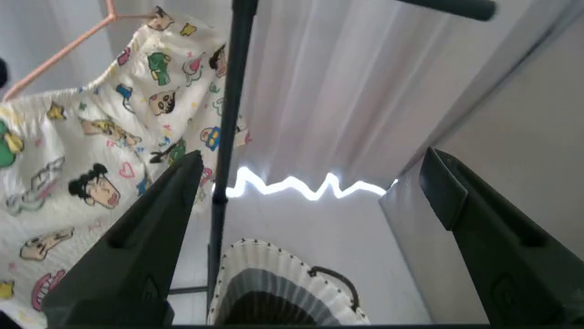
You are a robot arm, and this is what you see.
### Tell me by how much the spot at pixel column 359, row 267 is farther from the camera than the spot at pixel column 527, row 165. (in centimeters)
35.6 cm

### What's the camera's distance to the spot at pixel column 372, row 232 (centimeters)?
145.0 cm

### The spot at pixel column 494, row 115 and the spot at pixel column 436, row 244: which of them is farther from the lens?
the spot at pixel column 436, row 244

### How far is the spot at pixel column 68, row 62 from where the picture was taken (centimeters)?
77.9 cm

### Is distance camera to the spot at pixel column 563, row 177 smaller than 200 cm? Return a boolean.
true

